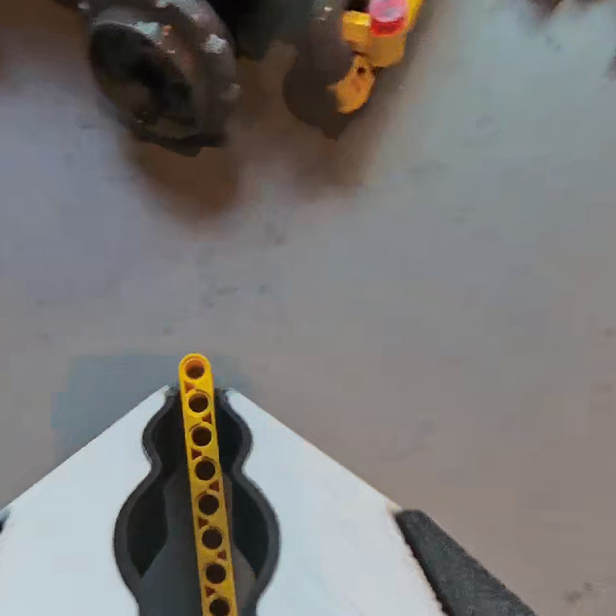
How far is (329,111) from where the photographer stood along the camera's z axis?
0.181m

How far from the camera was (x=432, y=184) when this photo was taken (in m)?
0.178

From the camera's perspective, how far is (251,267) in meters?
0.165

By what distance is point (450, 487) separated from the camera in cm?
15.2

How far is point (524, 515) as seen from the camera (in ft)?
0.500

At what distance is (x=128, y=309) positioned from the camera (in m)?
0.157
